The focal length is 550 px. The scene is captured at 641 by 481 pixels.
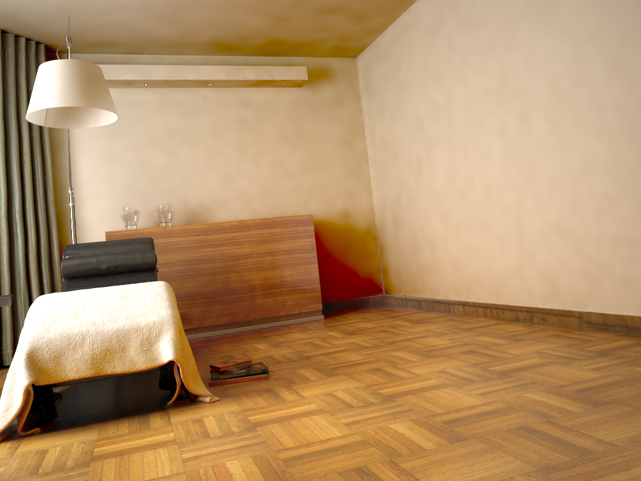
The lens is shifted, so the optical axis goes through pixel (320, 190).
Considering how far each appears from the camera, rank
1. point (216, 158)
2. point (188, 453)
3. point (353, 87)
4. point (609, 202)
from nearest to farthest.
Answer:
point (188, 453)
point (609, 202)
point (216, 158)
point (353, 87)

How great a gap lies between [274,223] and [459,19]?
2.15 m

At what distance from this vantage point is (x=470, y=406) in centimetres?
186

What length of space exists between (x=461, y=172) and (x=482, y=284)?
2.65 ft

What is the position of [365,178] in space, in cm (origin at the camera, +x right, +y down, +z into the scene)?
(44, -12, 546)

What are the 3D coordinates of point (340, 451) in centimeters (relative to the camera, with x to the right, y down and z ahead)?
(6, 75, 158)

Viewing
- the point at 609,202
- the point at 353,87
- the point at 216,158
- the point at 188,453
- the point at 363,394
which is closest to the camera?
the point at 188,453

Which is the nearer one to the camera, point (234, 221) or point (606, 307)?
point (606, 307)

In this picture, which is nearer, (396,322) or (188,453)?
(188,453)

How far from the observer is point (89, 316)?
2309 millimetres

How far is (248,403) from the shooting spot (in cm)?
222

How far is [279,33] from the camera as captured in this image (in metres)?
4.78

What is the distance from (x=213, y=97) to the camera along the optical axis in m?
5.08

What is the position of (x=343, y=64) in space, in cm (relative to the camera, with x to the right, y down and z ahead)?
(24, -127, 556)

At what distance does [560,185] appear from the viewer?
10.2 feet

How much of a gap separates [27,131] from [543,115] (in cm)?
366

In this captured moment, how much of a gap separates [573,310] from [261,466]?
2.20 meters

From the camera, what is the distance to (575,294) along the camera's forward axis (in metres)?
3.05

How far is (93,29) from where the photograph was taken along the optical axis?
4.31 meters

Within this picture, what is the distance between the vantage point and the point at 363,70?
5.48 meters

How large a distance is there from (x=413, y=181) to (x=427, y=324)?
4.40ft

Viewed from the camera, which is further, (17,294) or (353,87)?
(353,87)

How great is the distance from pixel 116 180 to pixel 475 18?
3142 mm
